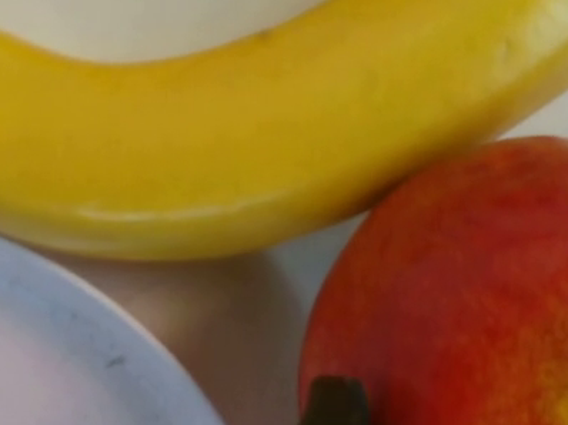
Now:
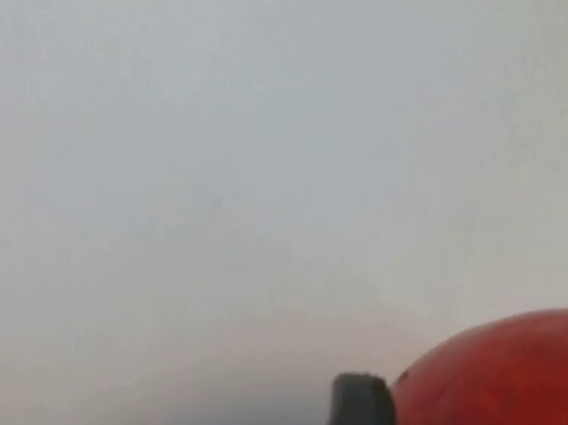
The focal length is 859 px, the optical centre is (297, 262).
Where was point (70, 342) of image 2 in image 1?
out of view
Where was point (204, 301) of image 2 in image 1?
out of view
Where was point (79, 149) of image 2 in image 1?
out of view
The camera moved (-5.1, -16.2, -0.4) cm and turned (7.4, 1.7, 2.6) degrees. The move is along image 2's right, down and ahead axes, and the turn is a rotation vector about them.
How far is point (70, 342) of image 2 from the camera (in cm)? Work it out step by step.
Match in image 1: out of view, so can't triangulate
Depth by eye ≈ 19.6 cm
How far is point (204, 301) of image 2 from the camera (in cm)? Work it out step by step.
Match in image 1: out of view, so can't triangulate
Depth by eye ≈ 19.5 cm
